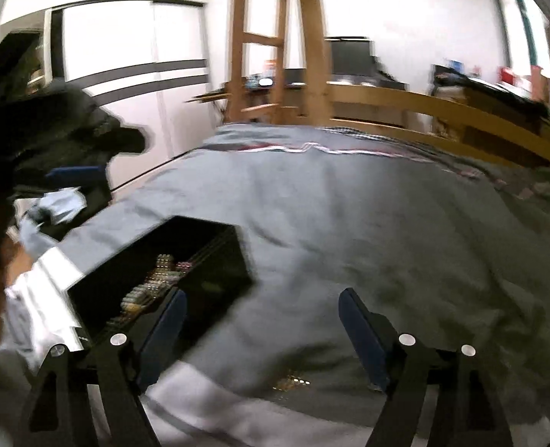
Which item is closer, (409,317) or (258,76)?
(409,317)

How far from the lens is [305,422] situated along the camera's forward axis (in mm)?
130

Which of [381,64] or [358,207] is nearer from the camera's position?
[358,207]

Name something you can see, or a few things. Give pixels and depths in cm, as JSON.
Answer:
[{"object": "box", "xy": [221, 268], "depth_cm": 20.3}]

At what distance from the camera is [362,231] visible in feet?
0.959

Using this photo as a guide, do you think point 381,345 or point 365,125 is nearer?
point 381,345

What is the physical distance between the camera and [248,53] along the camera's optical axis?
6.376 ft

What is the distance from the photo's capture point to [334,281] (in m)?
0.242

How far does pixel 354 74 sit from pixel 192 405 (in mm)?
2000

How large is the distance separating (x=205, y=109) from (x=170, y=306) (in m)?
2.753

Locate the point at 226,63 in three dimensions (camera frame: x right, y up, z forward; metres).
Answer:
(-0.499, 1.753, 2.112)

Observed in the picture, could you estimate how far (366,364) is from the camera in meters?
0.077

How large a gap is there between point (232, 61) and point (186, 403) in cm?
74.6

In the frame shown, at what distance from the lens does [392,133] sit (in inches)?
28.64

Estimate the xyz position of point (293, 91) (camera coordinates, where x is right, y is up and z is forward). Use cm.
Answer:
(16.2, 107.1, 170.8)

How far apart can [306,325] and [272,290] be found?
0.049 m

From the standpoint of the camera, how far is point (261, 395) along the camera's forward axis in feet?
0.493

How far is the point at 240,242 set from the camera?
0.726 ft
